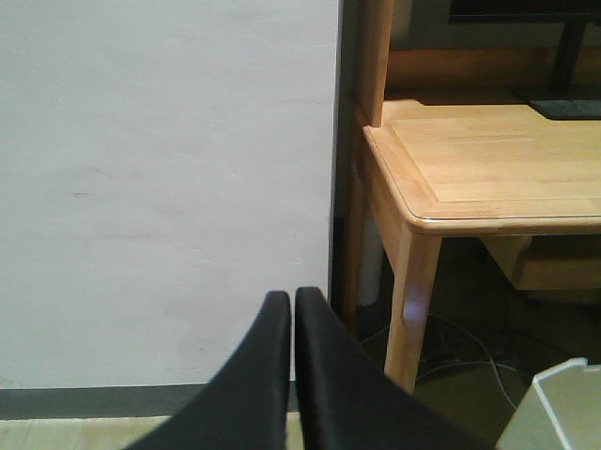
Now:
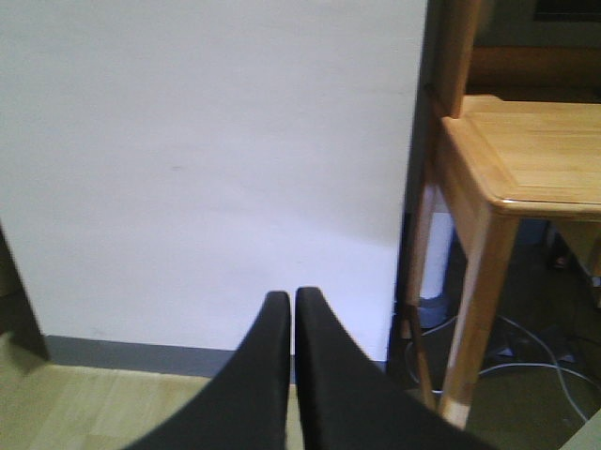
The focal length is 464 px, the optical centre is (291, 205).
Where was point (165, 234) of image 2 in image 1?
[72, 268]
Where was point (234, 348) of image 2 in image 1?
[163, 383]
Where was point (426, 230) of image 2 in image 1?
[358, 238]
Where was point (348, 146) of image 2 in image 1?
[268, 161]
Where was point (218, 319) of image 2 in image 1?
[142, 354]
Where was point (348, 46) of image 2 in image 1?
[258, 54]
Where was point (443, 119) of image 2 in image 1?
[365, 128]
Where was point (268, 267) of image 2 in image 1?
[192, 294]
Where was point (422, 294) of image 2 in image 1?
[359, 302]
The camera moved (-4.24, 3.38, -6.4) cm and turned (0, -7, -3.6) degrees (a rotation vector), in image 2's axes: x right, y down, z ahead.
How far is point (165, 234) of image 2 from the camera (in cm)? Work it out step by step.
Match in image 1: (72, 268)
Lens distortion: small
Corrected for the turn = (72, 268) rotated by (0, 7, 3.6) degrees = (135, 253)
Disparity in x = 135 - 165 = -30 px
Pixels from centre = 135 - 291 = -156 px
Depth = (focal length × move right - pixels from centre × move ahead) / disparity = (464 × (-4.24) - (-156) × (-6.4)) / (-30) = (-1967.36 - 998.4) / (-30) = -2965.76 / (-30) = 98.9 cm
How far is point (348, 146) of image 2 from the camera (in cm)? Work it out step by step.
Match in image 1: (268, 161)
Lens distortion: small
Corrected for the turn = (268, 161) rotated by (0, 7, 3.6) degrees = (328, 161)
Disparity in x = 328 - 348 = -20 px
Pixels from centre = 328 - 291 = 37 px
Depth = (focal length × move right - pixels from centre × move ahead) / disparity = (464 × (-4.24) - 37 × (-6.4)) / (-20) = (-1967.36 - (-236.8)) / (-20) = -1730.56 / (-20) = 86.5 cm
